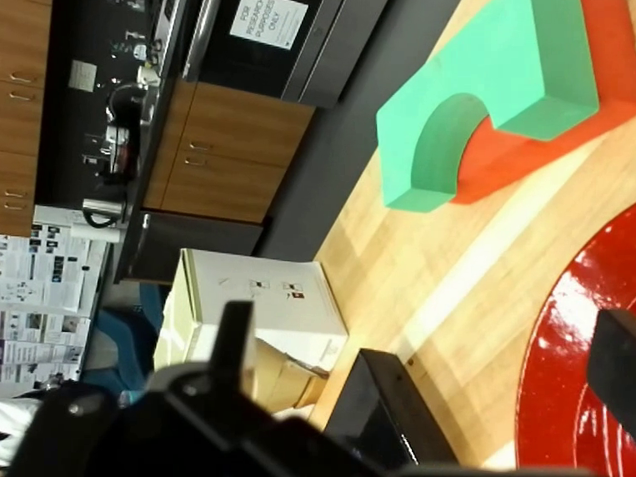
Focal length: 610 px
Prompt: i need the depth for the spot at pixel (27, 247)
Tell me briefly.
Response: Roughly 4.25 metres from the viewpoint.

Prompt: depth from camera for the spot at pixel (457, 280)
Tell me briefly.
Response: That's 0.45 metres.

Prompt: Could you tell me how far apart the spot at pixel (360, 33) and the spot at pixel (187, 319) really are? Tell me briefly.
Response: Roughly 2.49 metres.

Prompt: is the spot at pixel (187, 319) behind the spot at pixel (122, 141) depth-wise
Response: No.

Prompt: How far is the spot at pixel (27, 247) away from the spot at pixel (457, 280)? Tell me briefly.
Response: Best guess: 4.36 metres.

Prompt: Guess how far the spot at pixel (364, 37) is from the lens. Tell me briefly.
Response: Roughly 2.83 metres.

